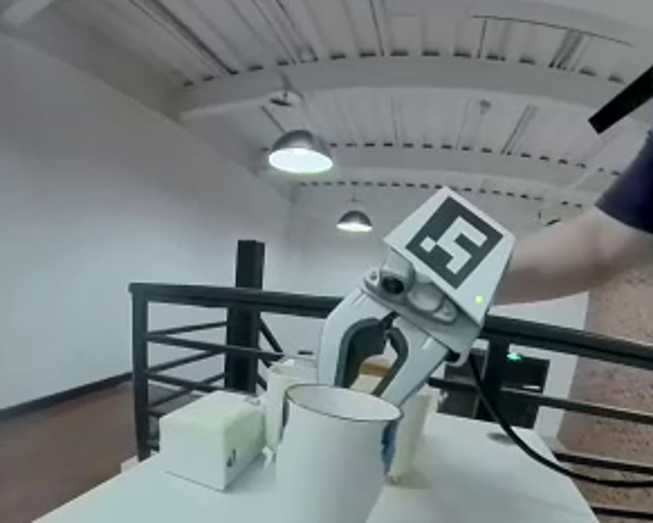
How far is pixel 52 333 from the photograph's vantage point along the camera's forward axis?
1.949m

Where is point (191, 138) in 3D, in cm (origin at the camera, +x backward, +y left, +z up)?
(-341.9, 131.6, 132.1)

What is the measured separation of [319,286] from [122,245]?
326.6 centimetres

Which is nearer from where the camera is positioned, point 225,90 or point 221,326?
point 221,326

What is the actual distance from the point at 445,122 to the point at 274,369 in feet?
12.335

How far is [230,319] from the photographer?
2.084 meters

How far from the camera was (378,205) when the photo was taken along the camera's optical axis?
5427 millimetres

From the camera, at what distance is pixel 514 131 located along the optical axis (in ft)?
11.363

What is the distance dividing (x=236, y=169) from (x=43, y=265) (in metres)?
2.644

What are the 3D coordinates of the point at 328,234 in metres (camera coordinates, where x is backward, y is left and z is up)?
(-5.524, -0.036, 0.423)

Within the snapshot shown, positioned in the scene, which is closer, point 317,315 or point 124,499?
point 124,499

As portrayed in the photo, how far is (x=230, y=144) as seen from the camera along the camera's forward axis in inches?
158.64

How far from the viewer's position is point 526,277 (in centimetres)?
34.3

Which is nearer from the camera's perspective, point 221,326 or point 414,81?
point 221,326

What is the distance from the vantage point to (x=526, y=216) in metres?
4.992

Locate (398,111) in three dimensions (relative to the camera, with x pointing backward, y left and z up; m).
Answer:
(-3.499, -0.716, 1.508)

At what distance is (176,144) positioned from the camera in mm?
3198

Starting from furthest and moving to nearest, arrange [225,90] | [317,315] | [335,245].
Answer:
[335,245] → [225,90] → [317,315]

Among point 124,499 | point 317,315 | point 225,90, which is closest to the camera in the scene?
point 124,499

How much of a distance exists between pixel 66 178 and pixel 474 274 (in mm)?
2785

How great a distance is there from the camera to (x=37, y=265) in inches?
74.21

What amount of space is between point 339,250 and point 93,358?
12.791 feet

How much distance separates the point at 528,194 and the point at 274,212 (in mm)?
3716
